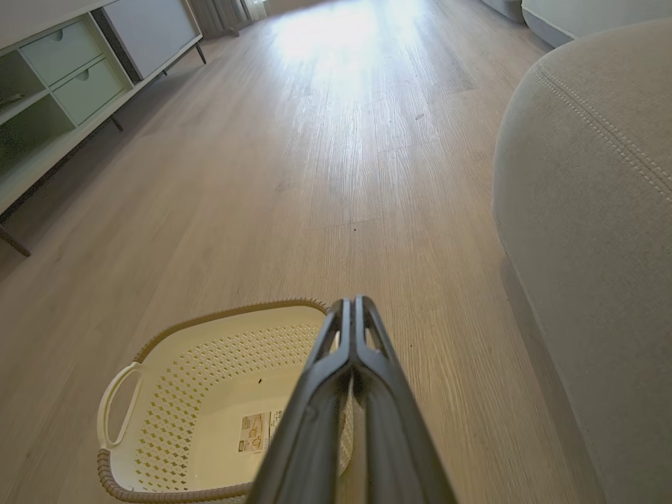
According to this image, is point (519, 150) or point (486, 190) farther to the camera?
point (486, 190)

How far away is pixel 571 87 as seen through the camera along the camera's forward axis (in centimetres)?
32.8

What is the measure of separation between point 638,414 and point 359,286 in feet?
1.59

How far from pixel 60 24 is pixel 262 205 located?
3.969 feet

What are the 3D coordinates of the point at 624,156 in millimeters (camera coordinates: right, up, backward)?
(217, 72, -247)

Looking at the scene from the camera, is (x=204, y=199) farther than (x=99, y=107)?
No

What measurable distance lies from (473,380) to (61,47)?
1.82 metres

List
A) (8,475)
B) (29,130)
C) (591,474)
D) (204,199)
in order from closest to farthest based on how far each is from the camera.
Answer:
(591,474) → (8,475) → (204,199) → (29,130)

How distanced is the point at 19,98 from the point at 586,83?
5.651 feet

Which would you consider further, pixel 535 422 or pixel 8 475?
pixel 8 475

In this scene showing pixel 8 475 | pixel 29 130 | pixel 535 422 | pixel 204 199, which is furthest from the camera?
pixel 29 130

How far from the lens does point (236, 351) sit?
0.51 metres

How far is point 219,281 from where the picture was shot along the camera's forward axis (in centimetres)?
80.7

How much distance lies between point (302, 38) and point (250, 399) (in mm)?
2434

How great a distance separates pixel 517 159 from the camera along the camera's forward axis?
1.343 ft

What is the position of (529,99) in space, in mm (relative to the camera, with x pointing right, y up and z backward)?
(223, 177, -388)

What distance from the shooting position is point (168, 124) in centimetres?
173.6

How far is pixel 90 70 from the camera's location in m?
1.48

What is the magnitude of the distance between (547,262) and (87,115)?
1.74 m

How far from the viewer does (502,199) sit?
18.89 inches

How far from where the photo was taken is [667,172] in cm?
21.6

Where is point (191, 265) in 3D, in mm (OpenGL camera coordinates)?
(-361, -35, -880)

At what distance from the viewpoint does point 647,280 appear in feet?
0.70
